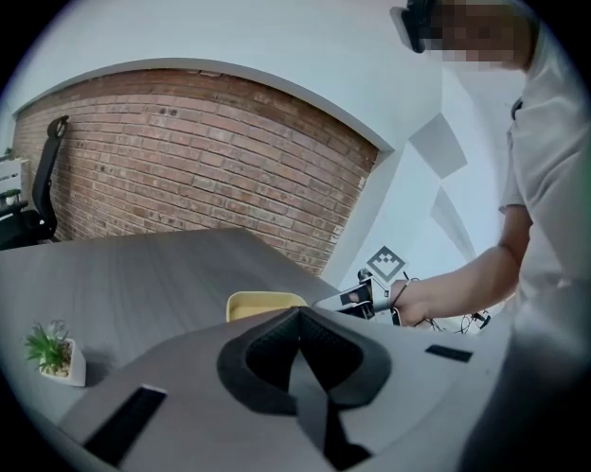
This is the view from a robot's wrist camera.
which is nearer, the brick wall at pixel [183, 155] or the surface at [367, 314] The surface at [367, 314]
